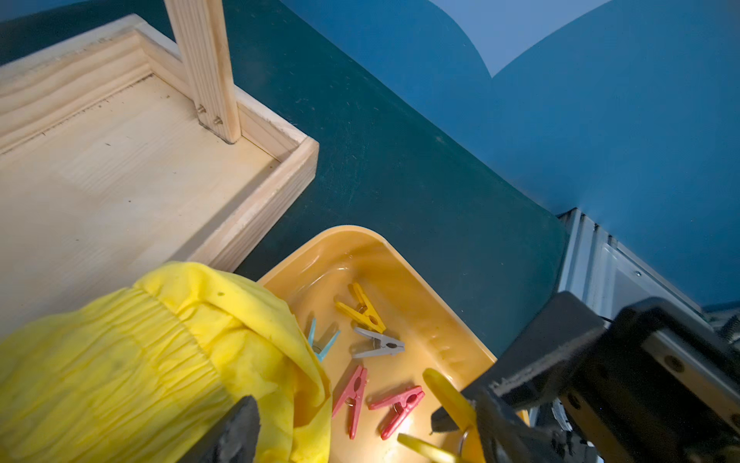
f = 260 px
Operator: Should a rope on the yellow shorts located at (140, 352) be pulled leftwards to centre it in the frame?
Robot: no
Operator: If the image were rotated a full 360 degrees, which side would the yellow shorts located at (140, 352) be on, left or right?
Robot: left
